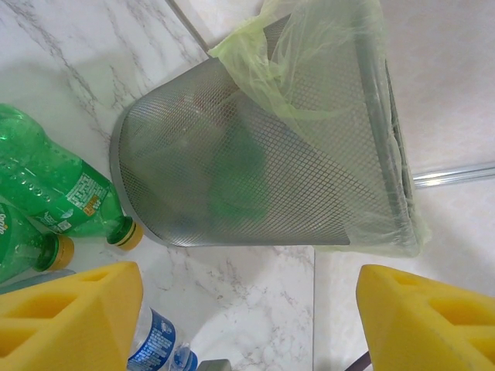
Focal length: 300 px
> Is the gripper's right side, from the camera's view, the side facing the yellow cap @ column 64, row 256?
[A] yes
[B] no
[B] no
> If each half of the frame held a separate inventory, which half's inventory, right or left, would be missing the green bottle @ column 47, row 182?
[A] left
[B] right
[B] right
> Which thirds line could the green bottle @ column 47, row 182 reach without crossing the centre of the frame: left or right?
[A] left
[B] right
[A] left
